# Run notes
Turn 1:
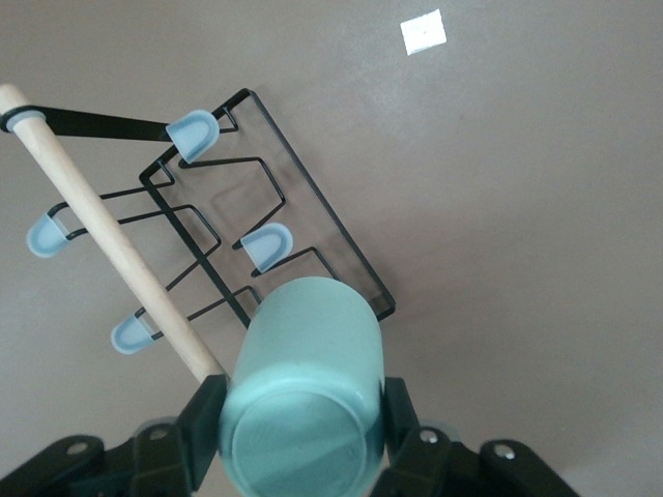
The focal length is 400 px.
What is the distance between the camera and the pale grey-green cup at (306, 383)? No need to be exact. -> 127mm
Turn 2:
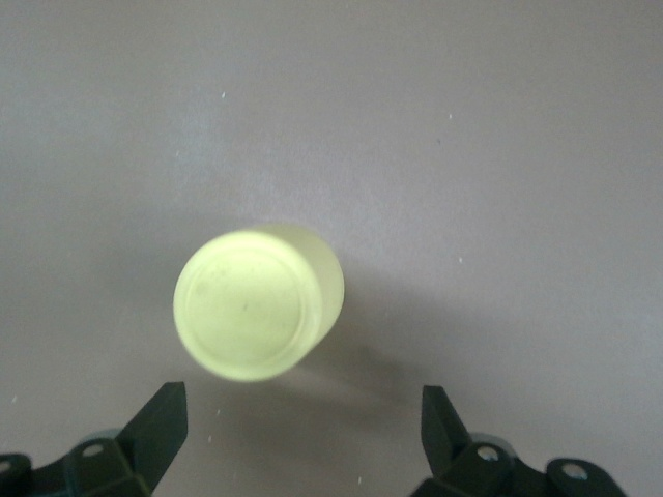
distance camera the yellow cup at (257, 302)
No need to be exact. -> 143mm
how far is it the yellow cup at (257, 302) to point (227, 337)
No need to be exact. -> 17mm
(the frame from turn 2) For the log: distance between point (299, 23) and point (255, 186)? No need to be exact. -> 98mm
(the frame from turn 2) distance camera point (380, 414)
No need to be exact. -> 226mm
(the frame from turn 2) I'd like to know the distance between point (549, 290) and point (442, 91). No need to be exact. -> 129mm
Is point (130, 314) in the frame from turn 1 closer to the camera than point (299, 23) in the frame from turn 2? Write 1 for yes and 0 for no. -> 0
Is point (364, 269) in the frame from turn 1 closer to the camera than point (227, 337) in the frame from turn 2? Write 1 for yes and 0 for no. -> 0
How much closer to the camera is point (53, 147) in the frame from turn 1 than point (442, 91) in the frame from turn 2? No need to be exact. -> 53mm
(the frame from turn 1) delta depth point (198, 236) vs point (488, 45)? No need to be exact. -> 74mm
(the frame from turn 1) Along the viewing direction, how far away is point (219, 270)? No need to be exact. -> 379mm
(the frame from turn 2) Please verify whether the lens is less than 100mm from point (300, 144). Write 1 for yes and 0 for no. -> 0
